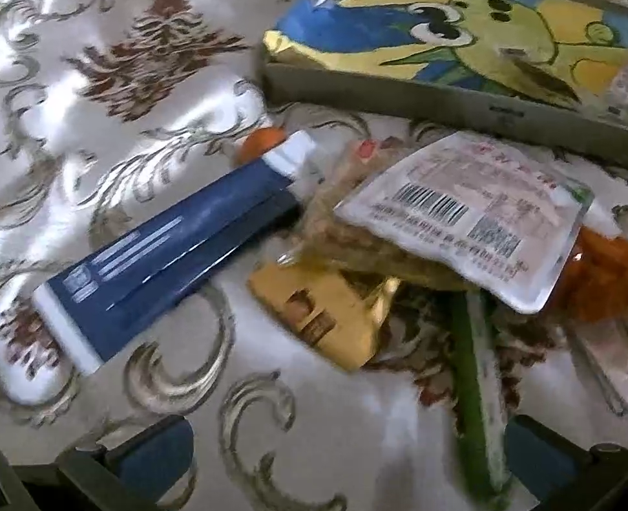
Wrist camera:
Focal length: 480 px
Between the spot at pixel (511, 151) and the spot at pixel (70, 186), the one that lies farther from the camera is the spot at pixel (511, 151).
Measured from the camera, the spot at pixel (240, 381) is 18.3 centimeters away.
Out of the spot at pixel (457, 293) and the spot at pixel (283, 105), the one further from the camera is the spot at pixel (283, 105).
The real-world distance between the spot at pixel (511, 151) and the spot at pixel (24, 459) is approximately 30.4 centimeters.
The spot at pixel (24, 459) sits 16.1 centimeters from the camera.
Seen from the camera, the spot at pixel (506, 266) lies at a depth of 18.0 centimeters.
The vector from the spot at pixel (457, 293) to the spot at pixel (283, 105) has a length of 19.3 centimeters.
